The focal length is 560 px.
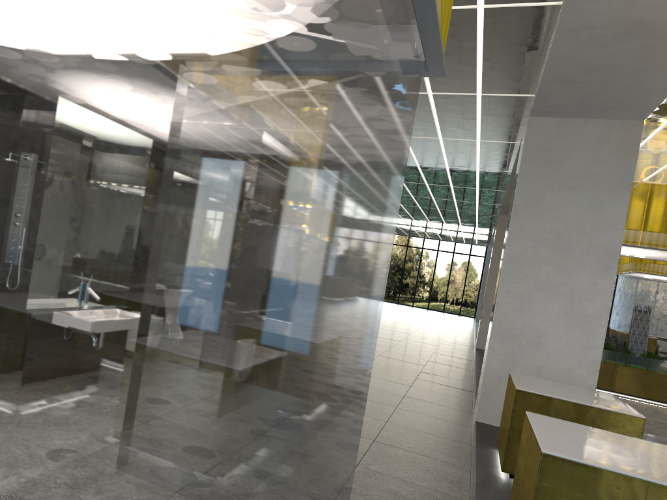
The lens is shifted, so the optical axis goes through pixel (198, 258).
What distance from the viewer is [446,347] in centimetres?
2030

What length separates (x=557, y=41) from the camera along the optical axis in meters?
6.67

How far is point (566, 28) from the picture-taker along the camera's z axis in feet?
20.7

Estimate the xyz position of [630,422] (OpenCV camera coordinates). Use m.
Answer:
(4.90, 1.86, 6.30)

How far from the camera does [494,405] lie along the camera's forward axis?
9603 mm

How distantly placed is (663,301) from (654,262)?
8.99 metres

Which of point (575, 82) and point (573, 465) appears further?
point (575, 82)

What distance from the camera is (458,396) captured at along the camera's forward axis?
38.0 feet

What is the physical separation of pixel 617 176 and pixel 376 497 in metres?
7.06

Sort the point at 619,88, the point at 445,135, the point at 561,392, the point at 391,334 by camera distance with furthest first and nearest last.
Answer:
the point at 391,334, the point at 445,135, the point at 619,88, the point at 561,392

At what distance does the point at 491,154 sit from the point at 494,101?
4682 mm

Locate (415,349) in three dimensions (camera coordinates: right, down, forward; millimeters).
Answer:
(7199, 3013, 18432)

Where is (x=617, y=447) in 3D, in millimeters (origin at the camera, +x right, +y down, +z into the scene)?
(3473, 1572, 4618)

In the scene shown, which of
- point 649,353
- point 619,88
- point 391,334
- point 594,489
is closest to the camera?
point 594,489

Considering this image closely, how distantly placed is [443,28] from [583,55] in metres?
4.29

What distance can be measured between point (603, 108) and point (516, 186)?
5.48 ft

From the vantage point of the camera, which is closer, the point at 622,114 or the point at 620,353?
the point at 622,114

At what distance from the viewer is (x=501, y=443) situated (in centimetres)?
751

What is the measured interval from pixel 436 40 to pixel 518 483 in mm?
4024

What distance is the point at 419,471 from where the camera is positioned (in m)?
6.68

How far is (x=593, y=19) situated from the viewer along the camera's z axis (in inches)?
237

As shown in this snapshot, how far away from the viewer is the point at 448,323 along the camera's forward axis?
33900 mm
